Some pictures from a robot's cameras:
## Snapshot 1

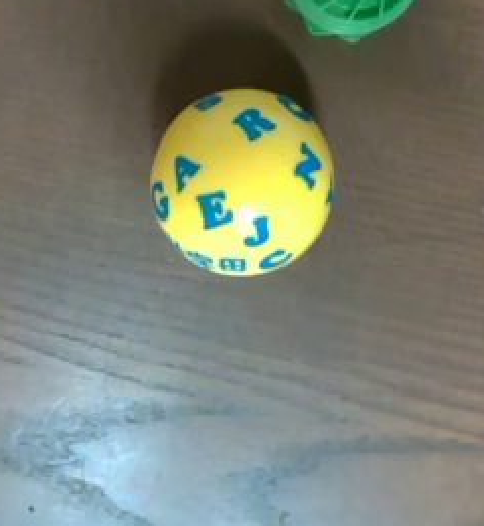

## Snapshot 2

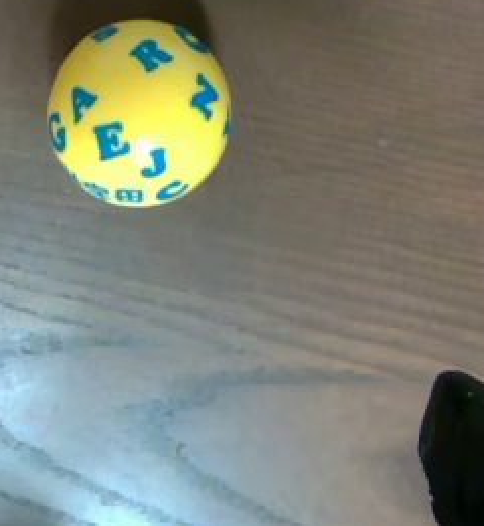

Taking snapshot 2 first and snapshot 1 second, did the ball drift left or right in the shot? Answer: Right
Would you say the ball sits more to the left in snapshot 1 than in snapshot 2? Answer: No
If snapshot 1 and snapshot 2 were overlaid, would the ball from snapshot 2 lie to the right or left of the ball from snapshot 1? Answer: Left
